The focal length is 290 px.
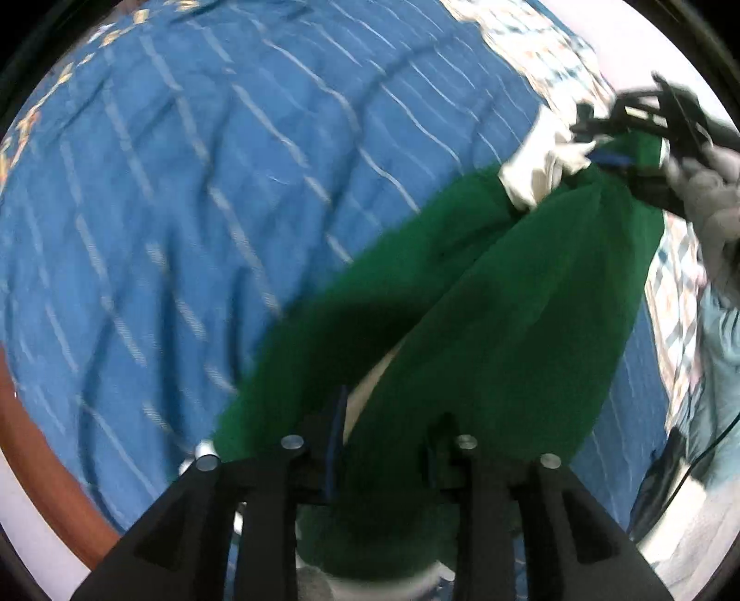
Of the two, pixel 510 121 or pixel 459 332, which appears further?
pixel 510 121

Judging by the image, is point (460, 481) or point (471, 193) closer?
point (460, 481)

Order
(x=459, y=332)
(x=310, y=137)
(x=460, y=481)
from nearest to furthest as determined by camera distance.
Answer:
(x=460, y=481)
(x=459, y=332)
(x=310, y=137)

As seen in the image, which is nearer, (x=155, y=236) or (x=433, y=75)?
(x=155, y=236)

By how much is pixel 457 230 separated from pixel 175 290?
22.1cm

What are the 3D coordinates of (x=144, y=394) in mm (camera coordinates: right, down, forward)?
(-173, 60, 155)

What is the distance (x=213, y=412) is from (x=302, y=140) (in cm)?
22.1

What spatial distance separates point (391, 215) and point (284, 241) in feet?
0.281

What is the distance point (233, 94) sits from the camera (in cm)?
17.8

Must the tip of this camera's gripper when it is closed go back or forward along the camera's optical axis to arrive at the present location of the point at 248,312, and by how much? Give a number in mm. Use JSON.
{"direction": "forward", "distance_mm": 53}

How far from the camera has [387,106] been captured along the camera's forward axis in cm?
21.9

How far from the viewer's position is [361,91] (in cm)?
21.1

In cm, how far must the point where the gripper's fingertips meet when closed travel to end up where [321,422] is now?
4.4

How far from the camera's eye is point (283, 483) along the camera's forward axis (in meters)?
0.061

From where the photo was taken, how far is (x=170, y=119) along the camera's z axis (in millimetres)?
161

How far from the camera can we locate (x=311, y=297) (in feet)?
0.634

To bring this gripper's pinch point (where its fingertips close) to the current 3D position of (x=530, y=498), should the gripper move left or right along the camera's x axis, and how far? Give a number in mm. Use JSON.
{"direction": "right", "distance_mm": 44}

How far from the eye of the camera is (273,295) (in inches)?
7.43

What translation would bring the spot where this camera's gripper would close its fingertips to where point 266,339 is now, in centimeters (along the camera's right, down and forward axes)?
(-7.4, -1.8, 5.2)

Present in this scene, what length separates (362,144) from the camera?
0.210 meters

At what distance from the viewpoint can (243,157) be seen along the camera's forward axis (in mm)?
183

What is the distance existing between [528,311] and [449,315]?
5.0 cm

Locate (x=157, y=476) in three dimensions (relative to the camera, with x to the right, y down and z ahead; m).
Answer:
(-0.177, 0.132, 0.150)

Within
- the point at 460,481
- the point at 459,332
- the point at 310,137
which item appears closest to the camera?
the point at 460,481

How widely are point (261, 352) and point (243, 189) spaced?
122 mm

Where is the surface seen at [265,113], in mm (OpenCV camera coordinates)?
(-95, -174, 187)

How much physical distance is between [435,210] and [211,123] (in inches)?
8.32
